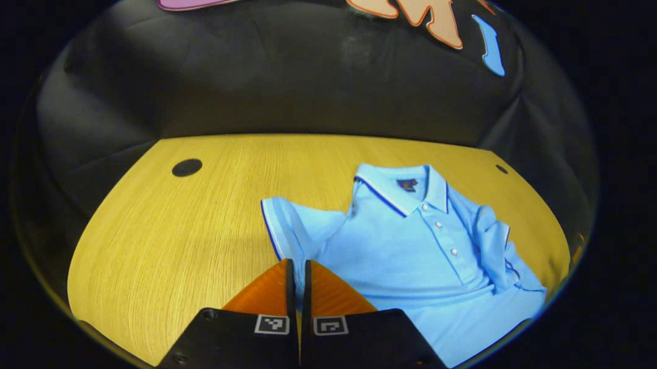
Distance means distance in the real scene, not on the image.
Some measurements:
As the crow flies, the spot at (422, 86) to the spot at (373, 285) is 44.3 cm.
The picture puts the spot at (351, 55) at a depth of 29.1 cm.
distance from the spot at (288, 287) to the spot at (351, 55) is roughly 39.6 cm
